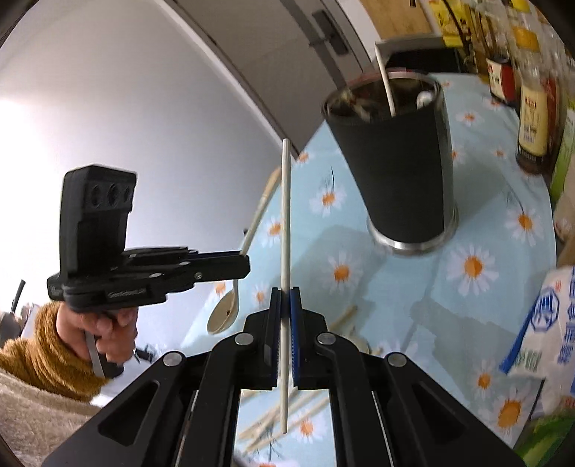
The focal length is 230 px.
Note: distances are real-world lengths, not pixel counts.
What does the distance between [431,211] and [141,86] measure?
4.980 ft

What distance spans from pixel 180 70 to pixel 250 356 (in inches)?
64.85

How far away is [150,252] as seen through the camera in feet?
0.61

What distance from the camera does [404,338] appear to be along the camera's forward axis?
182 millimetres

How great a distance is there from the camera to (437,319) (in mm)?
172

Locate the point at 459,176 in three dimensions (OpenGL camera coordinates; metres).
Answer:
(0.235, 0.079, -0.240)

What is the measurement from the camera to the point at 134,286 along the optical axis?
4.58 inches

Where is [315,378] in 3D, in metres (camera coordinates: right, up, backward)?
(0.010, -0.048, -0.065)

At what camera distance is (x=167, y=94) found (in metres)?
1.08

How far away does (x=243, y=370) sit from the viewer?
2.66 inches

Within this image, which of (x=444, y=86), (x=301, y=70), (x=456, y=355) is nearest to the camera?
(x=456, y=355)

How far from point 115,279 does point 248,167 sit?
160.4 cm

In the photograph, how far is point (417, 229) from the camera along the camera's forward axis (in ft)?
0.67

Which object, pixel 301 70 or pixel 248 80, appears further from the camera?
pixel 248 80

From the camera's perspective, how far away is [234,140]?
149.6 cm

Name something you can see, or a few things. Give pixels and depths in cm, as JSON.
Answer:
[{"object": "white chopstick", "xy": [386, 85], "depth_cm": 16.5}, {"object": "black cup", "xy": [401, 167], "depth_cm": 15.1}, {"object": "daisy tablecloth", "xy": [472, 267], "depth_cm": 17.6}]

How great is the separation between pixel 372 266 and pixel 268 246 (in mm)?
169

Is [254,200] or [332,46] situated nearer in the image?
[332,46]
